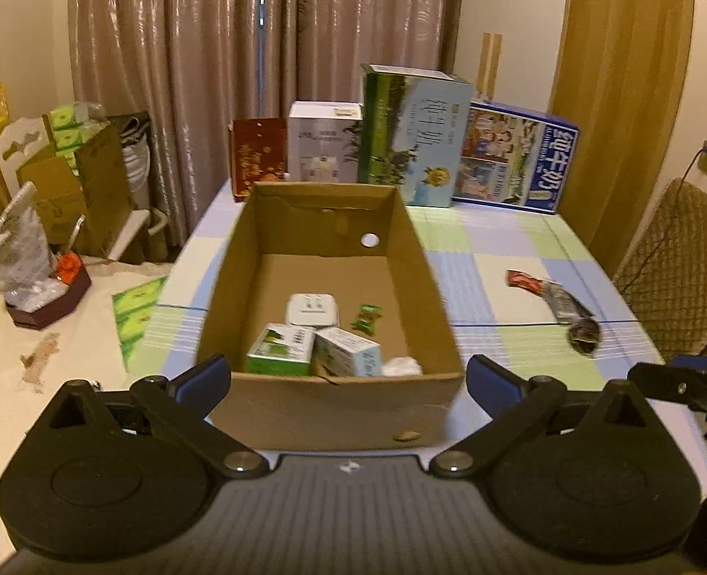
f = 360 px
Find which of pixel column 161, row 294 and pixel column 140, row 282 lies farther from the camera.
It would be pixel column 140, row 282.
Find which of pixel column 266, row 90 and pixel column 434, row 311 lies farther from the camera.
It would be pixel column 266, row 90.
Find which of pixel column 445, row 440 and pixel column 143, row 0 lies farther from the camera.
It would be pixel column 143, row 0.
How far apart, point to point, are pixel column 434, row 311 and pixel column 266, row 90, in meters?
1.379 m
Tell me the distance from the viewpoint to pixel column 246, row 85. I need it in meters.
Depth: 1.348 m.
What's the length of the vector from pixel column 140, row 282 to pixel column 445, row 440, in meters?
I'd say 0.876 m.
